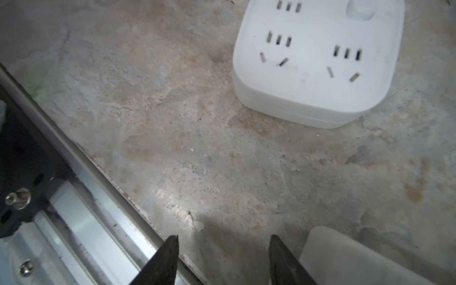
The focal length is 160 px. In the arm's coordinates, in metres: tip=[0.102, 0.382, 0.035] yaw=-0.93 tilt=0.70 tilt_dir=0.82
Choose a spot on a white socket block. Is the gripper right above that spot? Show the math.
White socket block: at (315, 54)
Where the gripper would land: (222, 234)
Error right in the image ≈ 0.064 m
Error up in the image ≈ 0.106 m
Image right, in the arm's axes = (cos(yaw), sin(yaw)) = (cos(-0.93), sin(-0.93)) = (0.598, -0.802)
Image up, in the arm's axes = (-sin(yaw), cos(yaw)) = (0.802, 0.598)
Move = error right · image right + error up · image up = 0.064 · (0.598, -0.802) + 0.106 · (0.802, 0.598) = (0.123, 0.012) m
New position = tip + move = (0.102, 0.382) + (0.123, 0.012) = (0.225, 0.394) m
Distance to move = √(0.123² + 0.012²) = 0.124 m
Lined up (within 0.02 m)? 0.124 ≥ 0.02, so no
